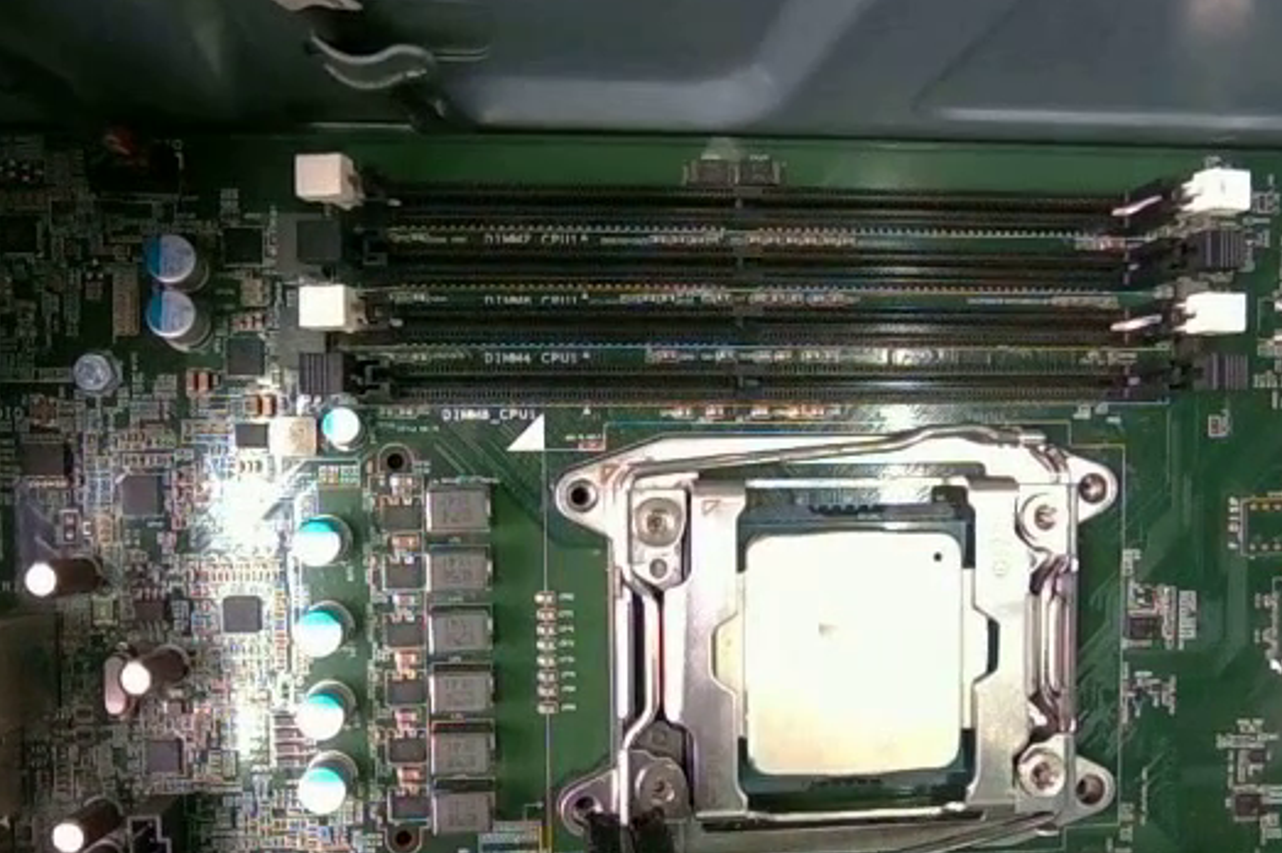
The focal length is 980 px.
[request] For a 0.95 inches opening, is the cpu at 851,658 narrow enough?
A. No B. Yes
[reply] A.
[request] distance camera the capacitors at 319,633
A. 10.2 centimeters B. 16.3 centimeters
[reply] B.
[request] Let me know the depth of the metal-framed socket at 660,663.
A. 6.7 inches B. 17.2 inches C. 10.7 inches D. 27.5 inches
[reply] A.
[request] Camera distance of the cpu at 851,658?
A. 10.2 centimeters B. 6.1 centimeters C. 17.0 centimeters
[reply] C.
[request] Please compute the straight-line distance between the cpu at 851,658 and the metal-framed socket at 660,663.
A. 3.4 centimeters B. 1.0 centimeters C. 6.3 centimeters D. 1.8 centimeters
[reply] A.
